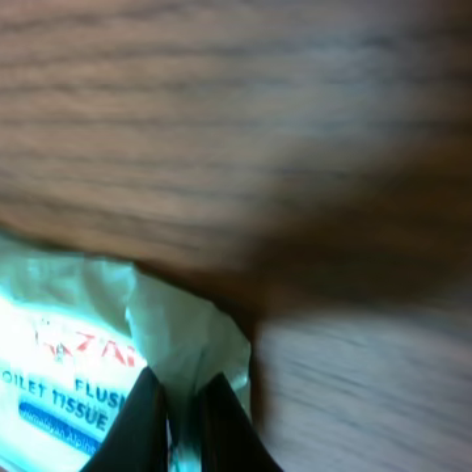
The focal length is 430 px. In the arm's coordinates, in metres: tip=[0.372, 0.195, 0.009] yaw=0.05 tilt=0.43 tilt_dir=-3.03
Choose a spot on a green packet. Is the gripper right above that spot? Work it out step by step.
Green packet: pixel (39, 325)
Going straight down, the gripper lands at: (194, 390)
Offset right in the image ≈ -0.044 m
Offset up in the image ≈ 0.003 m
Image right, in the arm's axes = (cos(yaw), sin(yaw)) = (cos(0.05), sin(0.05)) = (0.999, 0.050)
Image up, in the arm's axes = (-sin(yaw), cos(yaw)) = (-0.050, 0.999)
Move = offset right · image right + offset up · image up = -0.044 · (0.999, 0.050) + 0.003 · (-0.050, 0.999) = (-0.044, 0.001) m
Target = tip + move = (0.372, 0.195) + (-0.044, 0.001) = (0.328, 0.196) m
Length of the move = √((-0.044)² + 0.001²) = 0.044 m
Lined up (within 0.02 m)? 0.044 ≥ 0.02, so no
